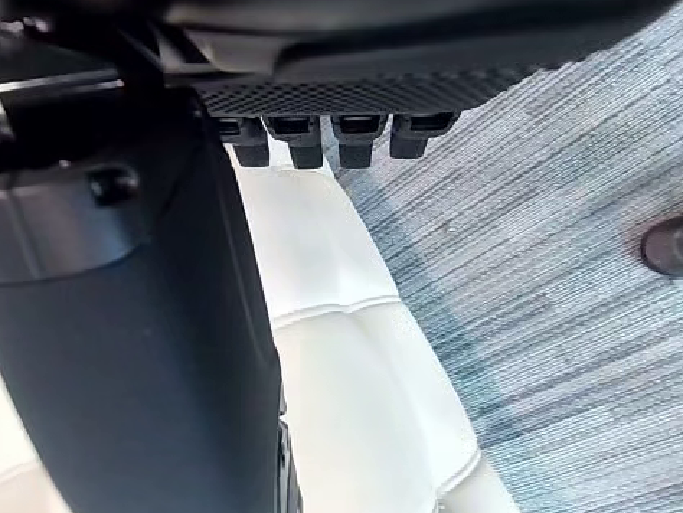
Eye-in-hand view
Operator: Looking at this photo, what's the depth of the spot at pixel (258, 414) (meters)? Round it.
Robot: 0.06 meters
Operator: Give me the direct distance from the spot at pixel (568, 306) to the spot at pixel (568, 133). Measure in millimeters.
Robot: 227 millimeters
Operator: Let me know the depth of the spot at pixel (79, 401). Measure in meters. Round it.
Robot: 0.05 meters
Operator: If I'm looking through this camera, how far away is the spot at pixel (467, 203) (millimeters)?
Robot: 650 millimeters
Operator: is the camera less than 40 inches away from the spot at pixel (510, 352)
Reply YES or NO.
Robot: YES
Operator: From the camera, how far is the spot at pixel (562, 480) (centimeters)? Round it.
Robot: 61 centimeters
